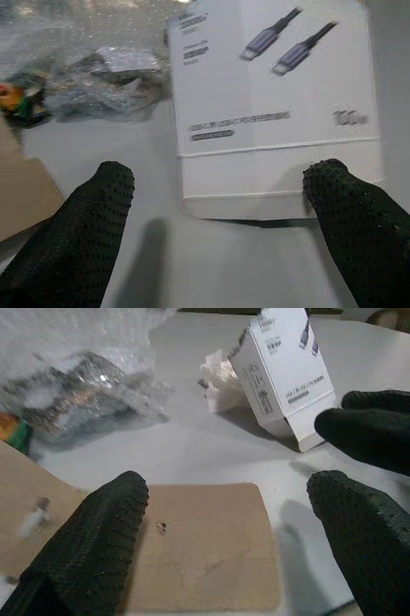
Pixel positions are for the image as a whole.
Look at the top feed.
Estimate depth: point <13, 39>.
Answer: 21.2 cm or so.
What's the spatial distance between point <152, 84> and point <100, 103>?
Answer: It's about 4.5 cm.
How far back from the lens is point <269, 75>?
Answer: I'd estimate 11.2 cm.
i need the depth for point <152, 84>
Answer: About 22.2 cm from the camera.
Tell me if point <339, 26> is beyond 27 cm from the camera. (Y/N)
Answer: N.
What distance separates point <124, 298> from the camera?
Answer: Maybe 10.0 cm.
